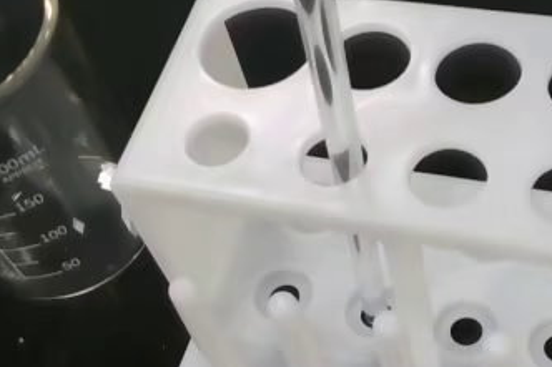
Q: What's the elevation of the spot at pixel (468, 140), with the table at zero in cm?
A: It's 8.8 centimetres up.
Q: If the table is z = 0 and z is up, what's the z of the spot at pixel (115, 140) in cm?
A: Its height is 4.2 centimetres.
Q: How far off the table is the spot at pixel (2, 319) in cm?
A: It's 0.0 centimetres up.
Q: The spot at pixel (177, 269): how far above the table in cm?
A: It's 4.9 centimetres up.
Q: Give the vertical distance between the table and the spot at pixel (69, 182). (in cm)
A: It's 4.9 centimetres up.
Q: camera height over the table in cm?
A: It's 28.1 centimetres up.
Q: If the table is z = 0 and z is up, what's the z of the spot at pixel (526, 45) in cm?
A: It's 8.7 centimetres up.
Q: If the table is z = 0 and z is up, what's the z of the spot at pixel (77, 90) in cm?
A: Its height is 7.2 centimetres.
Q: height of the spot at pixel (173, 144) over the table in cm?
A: It's 8.8 centimetres up.
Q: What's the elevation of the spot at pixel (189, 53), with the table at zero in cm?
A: It's 8.8 centimetres up.
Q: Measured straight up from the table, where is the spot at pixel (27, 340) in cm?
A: It's 0.0 centimetres up.
